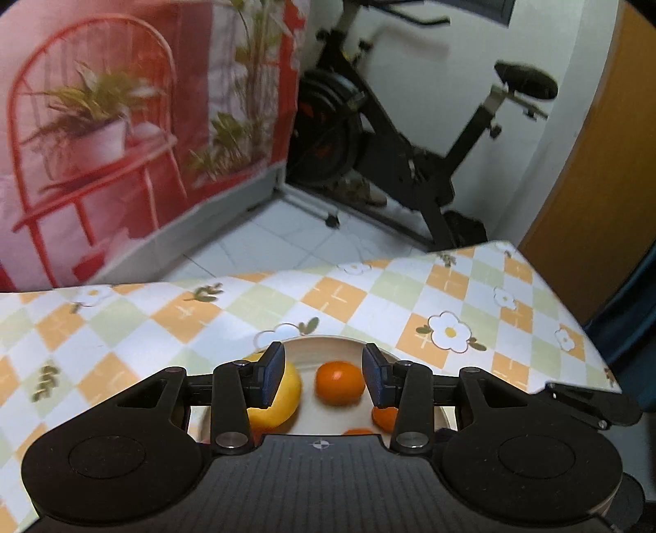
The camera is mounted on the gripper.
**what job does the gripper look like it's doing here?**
It looks like it's picking fruit from or placing it on a plate.

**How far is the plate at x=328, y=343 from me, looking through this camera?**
245 mm

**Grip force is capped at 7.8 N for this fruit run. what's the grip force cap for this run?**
7.8 N

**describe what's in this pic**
A black gripper is over a plate of orange and yellow fruit on a checkered floral tablecloth, with an exercise bike and a red chair-and-plants print behind.

